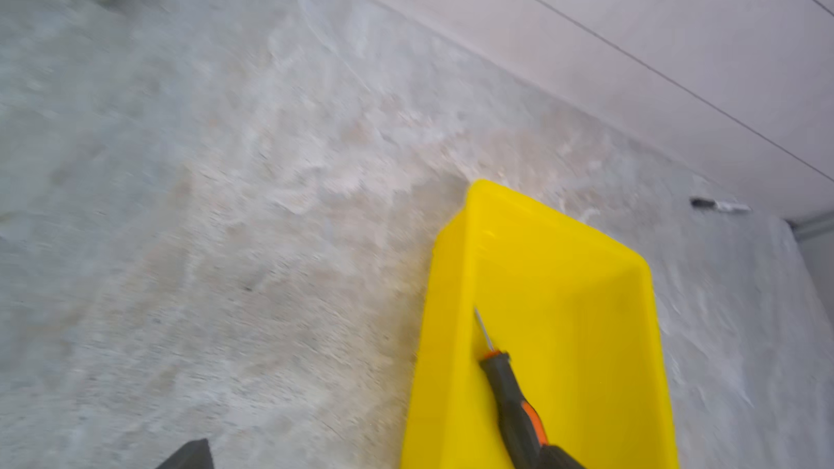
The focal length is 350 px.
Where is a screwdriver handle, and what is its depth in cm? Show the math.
Position in the image: (520, 423)
Opposite edges: (500, 427), (536, 413)
Size in pixels = sqrt((536 - 500)^2 + (427 - 413)^2) = 39 px
True size: about 2.9 cm
Distance = focal length * true size / size in pixels = 350 * 2.9 / 39 = 26.0 cm
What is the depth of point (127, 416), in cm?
19.6
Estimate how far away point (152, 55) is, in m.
0.284
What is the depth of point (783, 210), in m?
0.573
